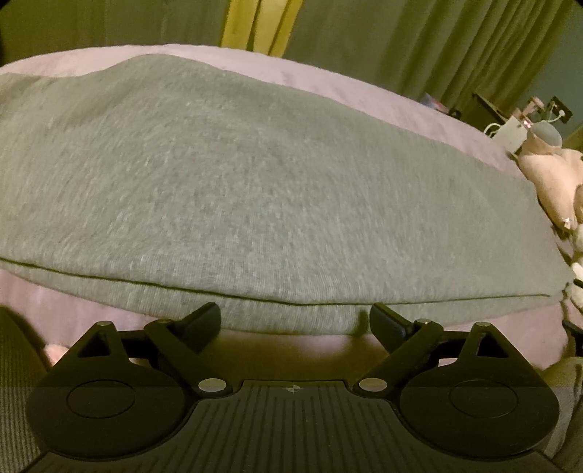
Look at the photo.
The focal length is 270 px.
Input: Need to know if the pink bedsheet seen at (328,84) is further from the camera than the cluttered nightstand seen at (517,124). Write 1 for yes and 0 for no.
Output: 0
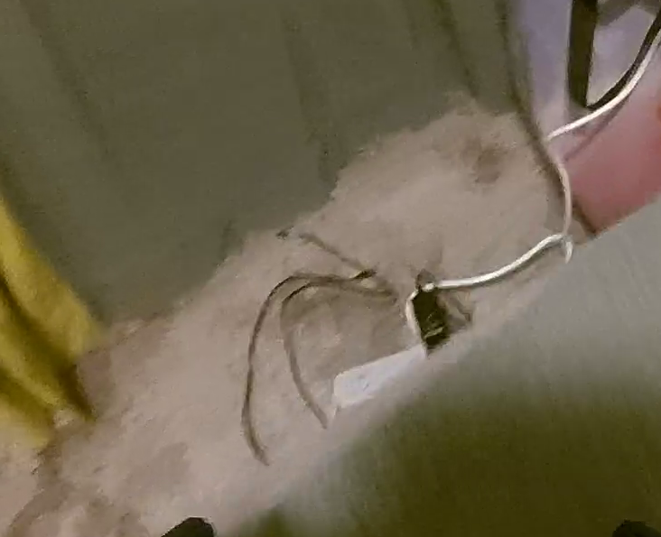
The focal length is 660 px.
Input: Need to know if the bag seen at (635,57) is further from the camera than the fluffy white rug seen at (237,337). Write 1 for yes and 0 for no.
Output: 0
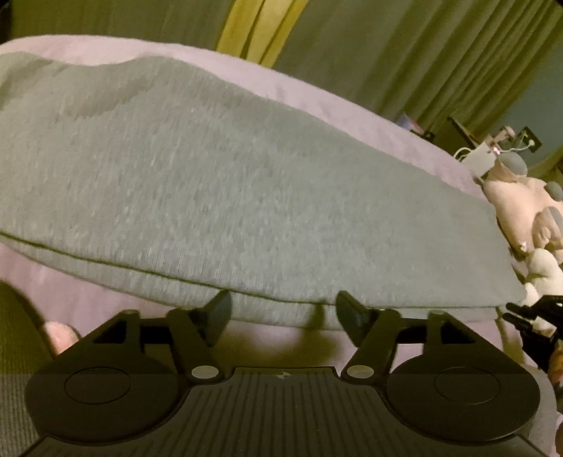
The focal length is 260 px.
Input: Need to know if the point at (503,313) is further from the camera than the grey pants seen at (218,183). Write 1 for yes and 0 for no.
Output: 1
